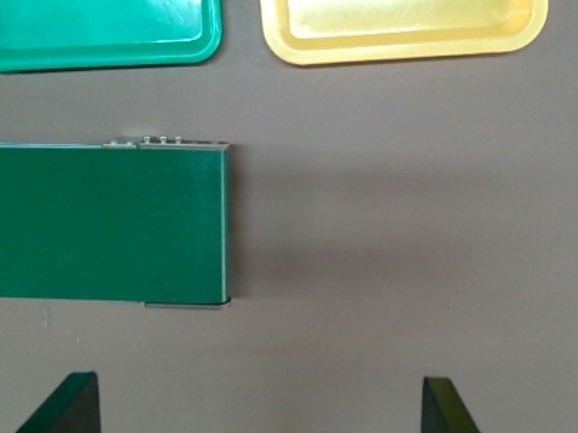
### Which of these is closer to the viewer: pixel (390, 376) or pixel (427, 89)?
pixel (427, 89)

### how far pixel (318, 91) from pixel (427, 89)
about 10.9 centimeters

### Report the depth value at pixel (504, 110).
about 54.2 centimeters

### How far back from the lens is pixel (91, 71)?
about 55.0 centimeters

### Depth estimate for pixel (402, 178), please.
about 56.5 centimeters

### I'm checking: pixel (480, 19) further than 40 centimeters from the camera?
yes

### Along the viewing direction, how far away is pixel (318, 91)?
about 54.6 centimeters

